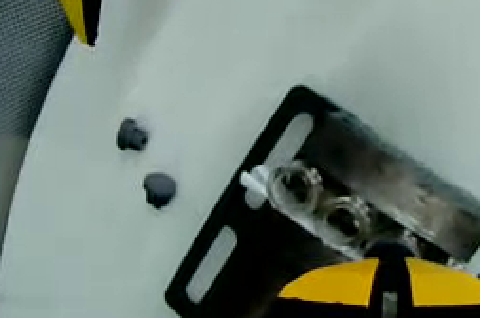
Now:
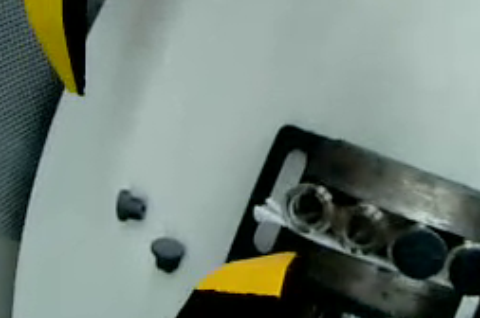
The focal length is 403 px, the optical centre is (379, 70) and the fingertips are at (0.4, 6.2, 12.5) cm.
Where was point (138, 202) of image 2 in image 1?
[140, 133]
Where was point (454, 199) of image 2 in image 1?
[447, 212]
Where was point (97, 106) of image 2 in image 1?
[114, 33]
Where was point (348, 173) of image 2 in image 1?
[346, 158]
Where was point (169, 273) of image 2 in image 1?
[158, 209]
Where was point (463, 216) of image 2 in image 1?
[453, 232]
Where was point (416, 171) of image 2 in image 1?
[418, 171]
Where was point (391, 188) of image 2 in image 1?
[386, 185]
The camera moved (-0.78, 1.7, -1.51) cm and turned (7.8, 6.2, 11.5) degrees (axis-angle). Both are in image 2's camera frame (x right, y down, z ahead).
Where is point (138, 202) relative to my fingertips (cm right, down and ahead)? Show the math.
Match in image 1: (140, 133)
Lens distortion: too large to triangulate
Estimated depth ≈ 18.8 cm
Right of the camera ≈ -13.5 cm
Down from the camera ≈ 7.4 cm
Offset = (right, down, depth) − fingertips = (-13.5, 7.4, 18.8) − (0.4, 6.2, 12.5) = (-13.9, 1.2, 6.3) cm
Would the fingertips close on that exact spot? no
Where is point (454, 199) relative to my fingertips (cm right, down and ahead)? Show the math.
Match in image 1: (447, 212)
Lens distortion: small
Corrected for the turn = (447, 212) rotated by (-7.8, -6.2, -11.5) degrees = (439, 261)
Disparity in y = 261 − 199 = 62 px
Pixels from centre = 261 − 70 = 191 px
Depth = (focal length × move down − pixels from centre × move ahead) ÷ disparity = (403 × 1.7 − 191 × (-1.51)) ÷ 62 = (685.1 − (-288.41)) ÷ 62 = 973.51 ÷ 62 = 15.7 cm
Right of the camera ≈ 3.1 cm
Down from the camera ≈ 5.3 cm
Offset = (right, down, depth) − fingertips = (3.1, 5.3, 15.7) − (0.4, 6.2, 12.5) = (2.7, -0.9, 3.2) cm
Would the fingertips close on that exact spot? no
